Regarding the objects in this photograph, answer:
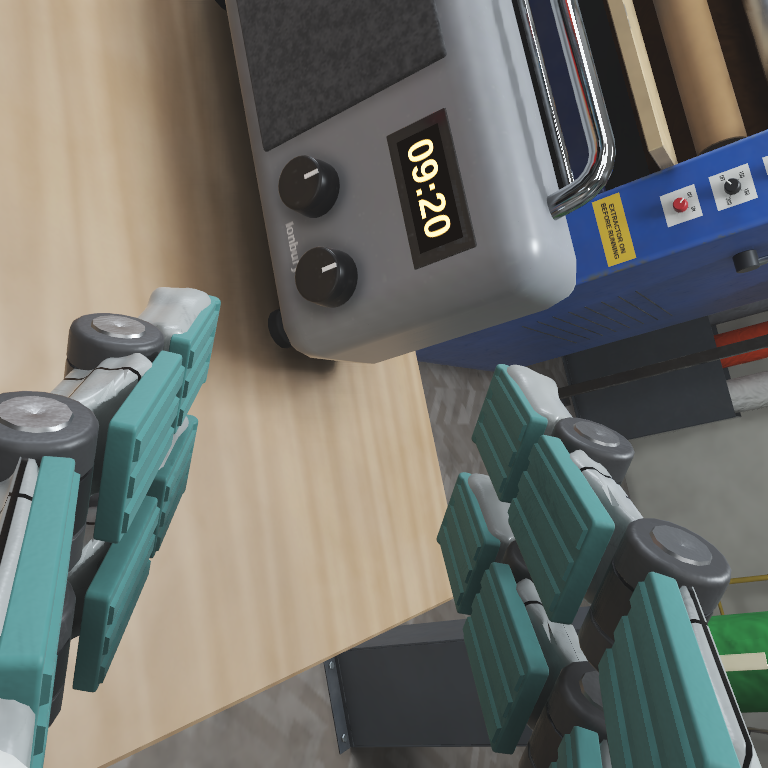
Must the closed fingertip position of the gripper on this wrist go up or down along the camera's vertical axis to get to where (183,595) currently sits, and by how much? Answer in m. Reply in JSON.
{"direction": "down", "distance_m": 0.070}

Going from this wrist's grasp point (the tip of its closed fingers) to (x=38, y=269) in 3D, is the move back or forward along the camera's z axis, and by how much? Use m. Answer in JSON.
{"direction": "forward", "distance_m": 0.134}

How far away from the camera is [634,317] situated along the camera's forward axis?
2131mm

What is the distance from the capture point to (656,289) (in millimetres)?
1821

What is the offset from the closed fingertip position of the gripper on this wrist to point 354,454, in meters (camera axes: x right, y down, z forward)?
(-0.008, 0.025, 0.286)

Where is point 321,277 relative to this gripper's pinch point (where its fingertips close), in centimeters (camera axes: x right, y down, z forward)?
(-2.0, -6.7, 19.3)

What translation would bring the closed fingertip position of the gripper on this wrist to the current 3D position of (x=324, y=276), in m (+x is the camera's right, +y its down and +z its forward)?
(-0.018, -0.067, 0.192)

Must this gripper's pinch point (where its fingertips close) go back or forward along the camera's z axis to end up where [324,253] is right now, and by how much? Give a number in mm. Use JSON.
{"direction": "forward", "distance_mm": 193}

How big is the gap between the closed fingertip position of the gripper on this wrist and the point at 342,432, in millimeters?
282

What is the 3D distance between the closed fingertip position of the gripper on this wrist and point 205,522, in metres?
0.192

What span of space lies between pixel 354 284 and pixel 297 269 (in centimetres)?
2.8

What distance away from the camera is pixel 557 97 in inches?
65.10

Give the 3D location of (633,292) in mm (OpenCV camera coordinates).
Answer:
(615, -225, 1803)

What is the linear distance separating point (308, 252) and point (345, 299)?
0.028 m

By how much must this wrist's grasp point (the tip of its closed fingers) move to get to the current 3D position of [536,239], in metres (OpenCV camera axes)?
(0.076, -0.080, 0.171)

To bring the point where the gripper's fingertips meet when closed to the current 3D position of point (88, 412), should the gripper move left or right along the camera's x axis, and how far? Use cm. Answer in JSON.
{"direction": "left", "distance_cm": 2.8}

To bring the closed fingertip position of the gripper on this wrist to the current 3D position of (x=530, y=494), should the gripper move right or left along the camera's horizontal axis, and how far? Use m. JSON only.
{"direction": "right", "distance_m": 0.035}

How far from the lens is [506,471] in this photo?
142 millimetres

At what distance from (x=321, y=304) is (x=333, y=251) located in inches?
1.01

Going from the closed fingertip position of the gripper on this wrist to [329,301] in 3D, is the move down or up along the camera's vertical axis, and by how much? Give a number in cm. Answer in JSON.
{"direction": "up", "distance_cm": 5.6}
